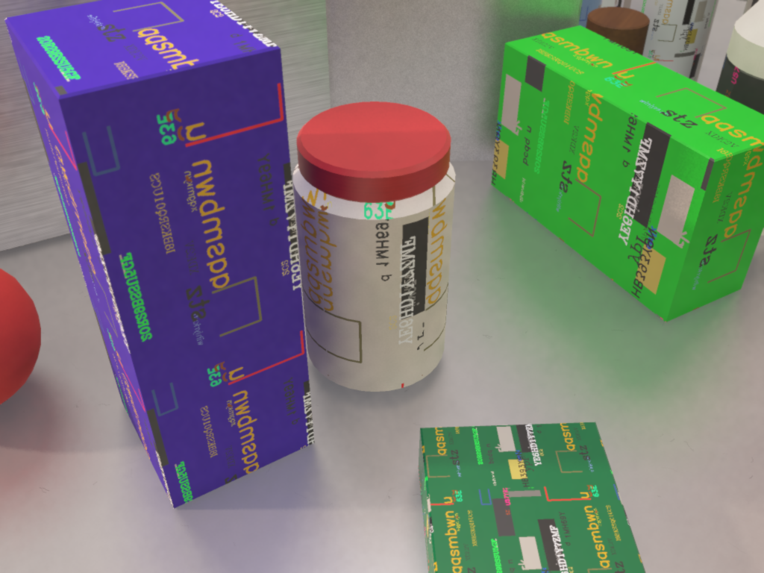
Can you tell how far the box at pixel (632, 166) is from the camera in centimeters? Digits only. 41.7
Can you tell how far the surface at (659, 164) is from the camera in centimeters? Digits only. 40.0
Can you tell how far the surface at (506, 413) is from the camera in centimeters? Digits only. 38.1
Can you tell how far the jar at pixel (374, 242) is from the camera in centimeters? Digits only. 32.8
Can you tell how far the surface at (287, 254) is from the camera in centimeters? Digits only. 29.5
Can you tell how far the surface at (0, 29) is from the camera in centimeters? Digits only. 41.2
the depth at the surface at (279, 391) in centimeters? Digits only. 33.4
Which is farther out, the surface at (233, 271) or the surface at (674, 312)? surface at (674, 312)
